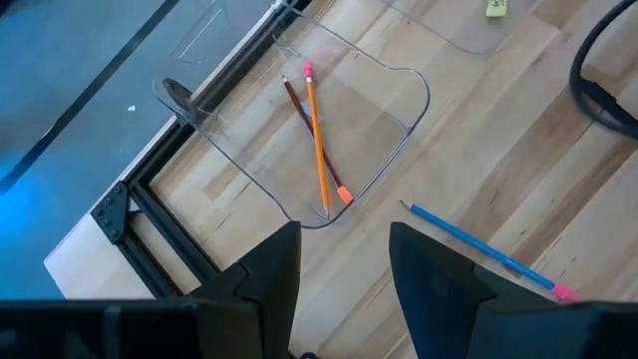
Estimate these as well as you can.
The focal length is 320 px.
Q1. If paint floods the photo upward from the bottom, does the blue pencil located at (487, 253) stay clear of it longer than the orange pencil located at (319, 140)?
A1. No

Q2. If someone who confuses left with right were asked to point at the object on the left here, which would they point at, the blue pencil located at (487, 253) or the orange pencil located at (319, 140)?
A2. The blue pencil

